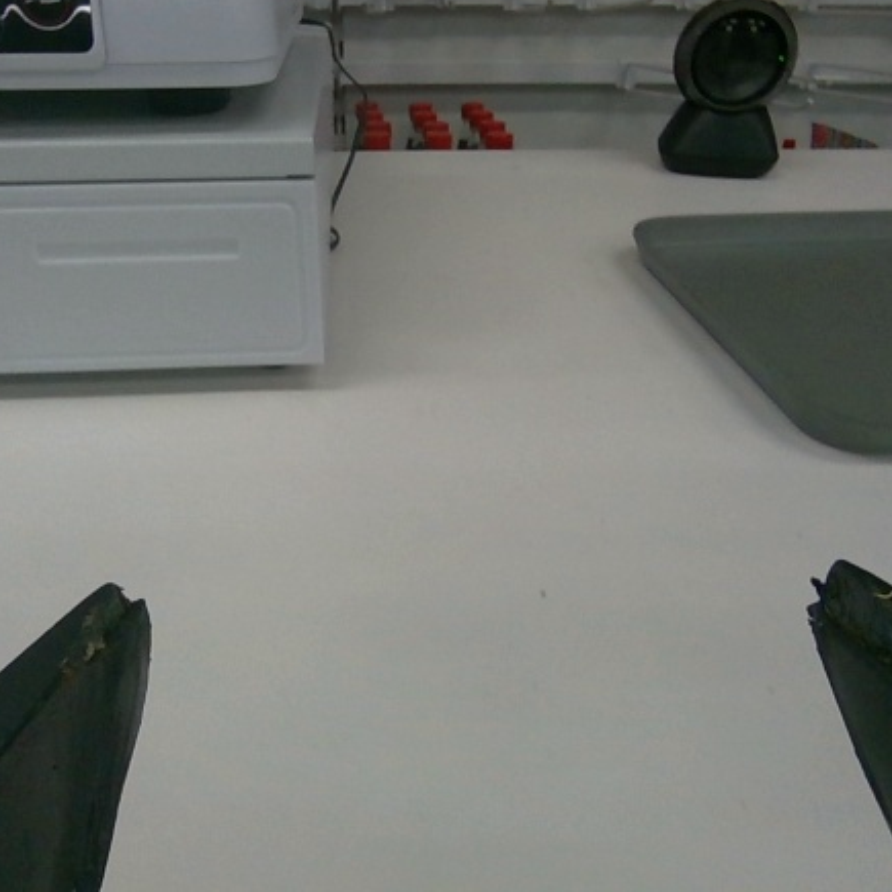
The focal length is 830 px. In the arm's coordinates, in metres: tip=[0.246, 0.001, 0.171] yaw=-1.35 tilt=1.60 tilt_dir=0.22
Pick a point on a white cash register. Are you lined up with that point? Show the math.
White cash register: at (17, 154)
Going straight down, the gripper lands: below the image
Error right in the image ≈ -0.149 m
Error up in the image ≈ 0.241 m
Image right, in the arm's axes = (cos(yaw), sin(yaw)) = (cos(-1.35), sin(-1.35)) = (0.219, -0.976)
Image up, in the arm's axes = (-sin(yaw), cos(yaw)) = (0.976, 0.219)
Move = error right × image right + error up × image up = -0.149 × (0.219, -0.976) + 0.241 × (0.976, 0.219) = (0.203, 0.198) m
Goal = tip + move = (0.246, 0.001) + (0.203, 0.198) = (0.449, 0.199) m
Length of the move = √(0.203² + 0.198²) = 0.284 m
Lined up (within 0.02 m)? 0.284 ≥ 0.02, so no
